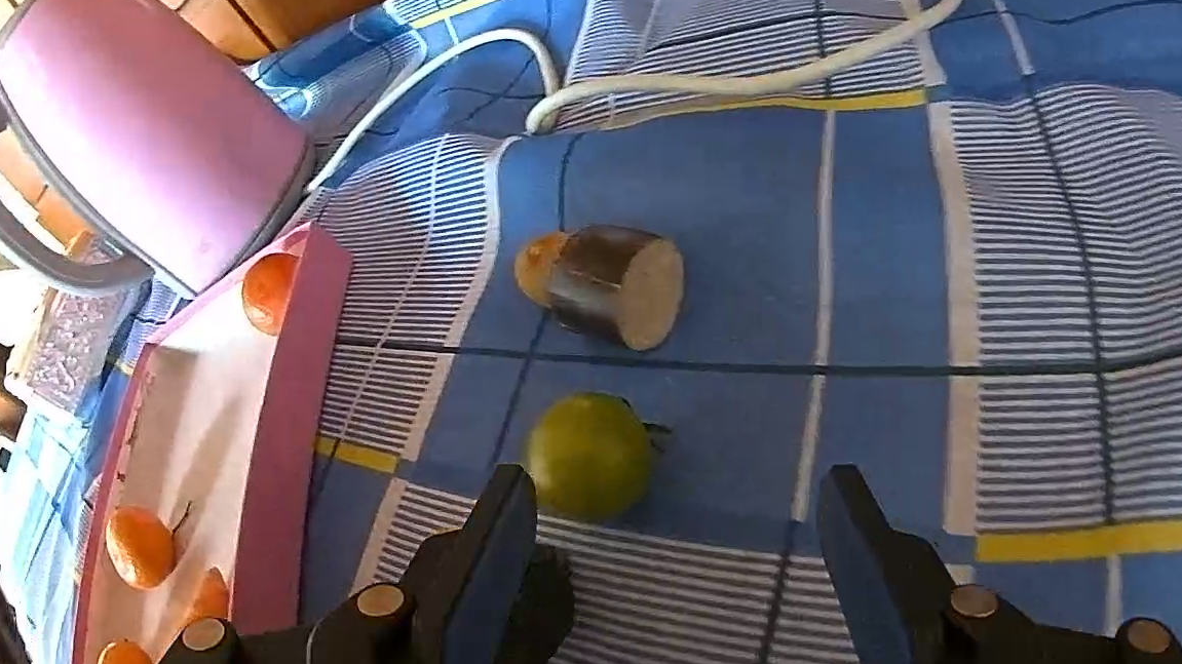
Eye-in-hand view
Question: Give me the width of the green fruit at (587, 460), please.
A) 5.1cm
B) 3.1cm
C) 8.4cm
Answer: B

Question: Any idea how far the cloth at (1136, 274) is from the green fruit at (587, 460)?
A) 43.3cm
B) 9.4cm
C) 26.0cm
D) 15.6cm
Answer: D

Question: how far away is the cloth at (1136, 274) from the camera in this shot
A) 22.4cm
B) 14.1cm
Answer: B

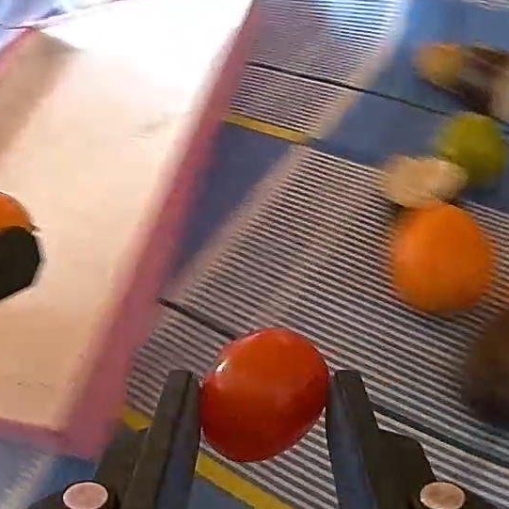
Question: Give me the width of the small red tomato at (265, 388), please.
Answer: 2.4cm

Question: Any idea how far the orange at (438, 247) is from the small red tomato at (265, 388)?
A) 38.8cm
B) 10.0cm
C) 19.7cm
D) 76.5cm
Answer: B

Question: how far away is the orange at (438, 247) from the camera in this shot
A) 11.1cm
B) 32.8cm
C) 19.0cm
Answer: C

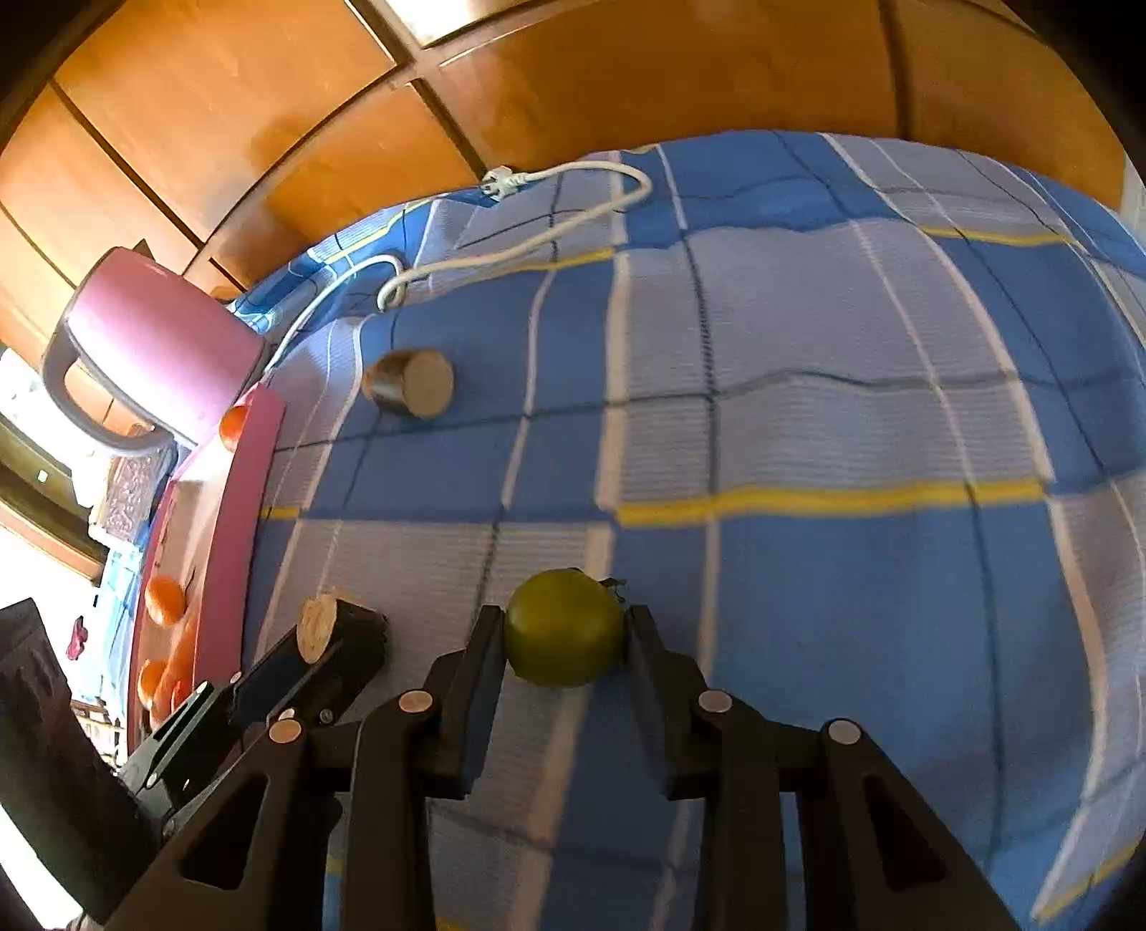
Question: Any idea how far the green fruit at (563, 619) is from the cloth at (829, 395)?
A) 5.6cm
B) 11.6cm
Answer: B

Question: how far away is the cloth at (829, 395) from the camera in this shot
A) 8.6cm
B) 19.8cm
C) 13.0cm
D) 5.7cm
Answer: C

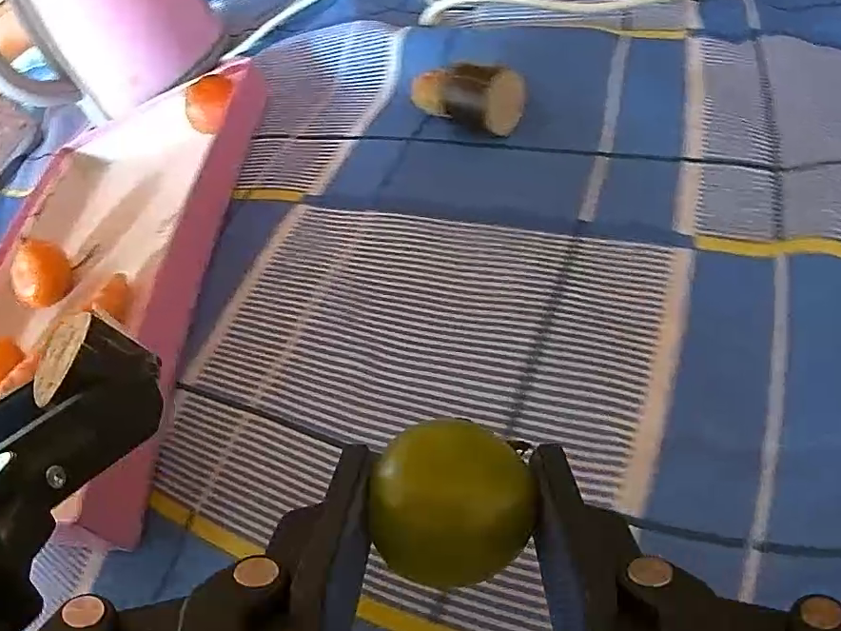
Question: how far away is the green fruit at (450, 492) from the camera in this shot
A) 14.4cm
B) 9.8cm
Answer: B

